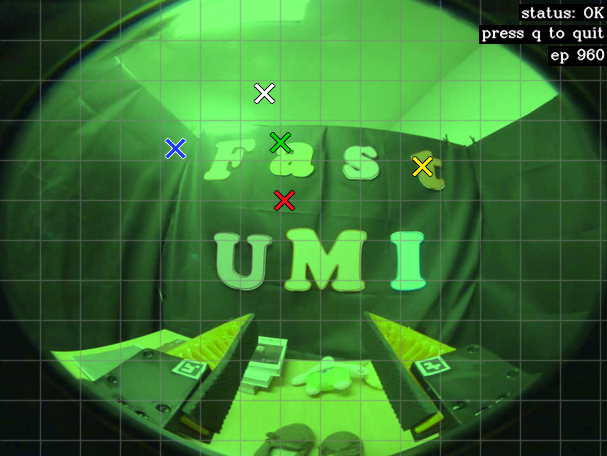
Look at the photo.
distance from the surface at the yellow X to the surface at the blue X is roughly 156.0 centimeters
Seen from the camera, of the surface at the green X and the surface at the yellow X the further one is the surface at the green X.
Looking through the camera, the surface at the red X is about 105.8 centimeters away.
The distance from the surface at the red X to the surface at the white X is 210.7 centimeters.
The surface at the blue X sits 110.2 centimeters from the camera.
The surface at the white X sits 208.3 centimeters from the camera.
